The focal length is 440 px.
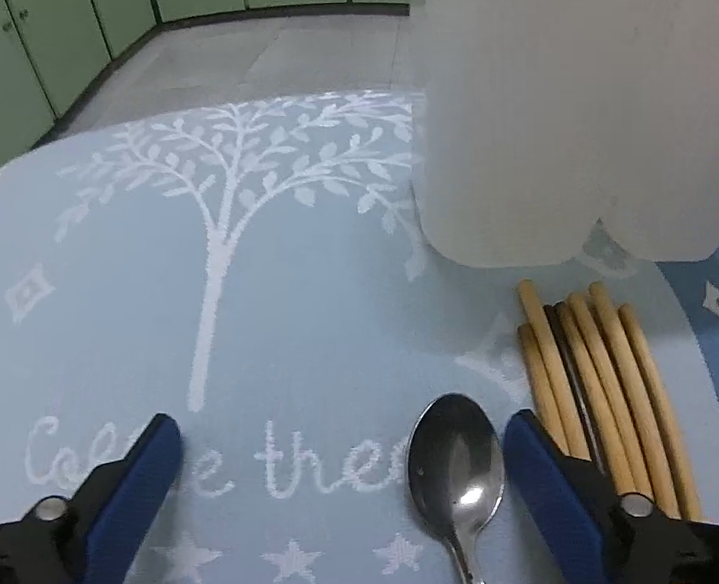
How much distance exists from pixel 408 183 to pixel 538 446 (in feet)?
0.39

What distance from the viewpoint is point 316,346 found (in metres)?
0.14

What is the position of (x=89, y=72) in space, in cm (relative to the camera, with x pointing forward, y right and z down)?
(128.9, -102.3, -84.4)

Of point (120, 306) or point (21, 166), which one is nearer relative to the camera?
point (120, 306)

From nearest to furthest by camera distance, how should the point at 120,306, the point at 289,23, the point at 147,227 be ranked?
the point at 120,306 < the point at 147,227 < the point at 289,23

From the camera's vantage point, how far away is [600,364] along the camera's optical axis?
122 millimetres

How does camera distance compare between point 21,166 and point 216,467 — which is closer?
point 216,467

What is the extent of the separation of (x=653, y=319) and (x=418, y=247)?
0.308ft

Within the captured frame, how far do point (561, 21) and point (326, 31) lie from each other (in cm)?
174.1

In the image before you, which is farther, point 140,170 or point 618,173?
point 140,170

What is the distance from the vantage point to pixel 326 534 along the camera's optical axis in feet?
0.34

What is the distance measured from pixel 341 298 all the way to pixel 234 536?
82 mm

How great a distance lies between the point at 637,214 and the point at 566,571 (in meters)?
0.13

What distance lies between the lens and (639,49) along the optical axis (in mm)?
77

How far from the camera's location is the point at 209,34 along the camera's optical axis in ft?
5.25

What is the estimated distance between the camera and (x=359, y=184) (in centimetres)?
17.8

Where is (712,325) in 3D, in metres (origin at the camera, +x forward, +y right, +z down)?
(0.133, 0.142, 0.013)

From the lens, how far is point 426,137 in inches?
4.93

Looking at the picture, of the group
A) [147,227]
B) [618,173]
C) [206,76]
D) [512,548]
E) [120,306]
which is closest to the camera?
[512,548]

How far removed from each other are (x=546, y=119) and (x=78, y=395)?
0.17m

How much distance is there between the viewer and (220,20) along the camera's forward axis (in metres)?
1.71

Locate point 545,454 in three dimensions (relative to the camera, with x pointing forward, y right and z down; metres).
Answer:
(0.090, 0.043, 0.037)

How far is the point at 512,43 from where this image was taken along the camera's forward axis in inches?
3.22
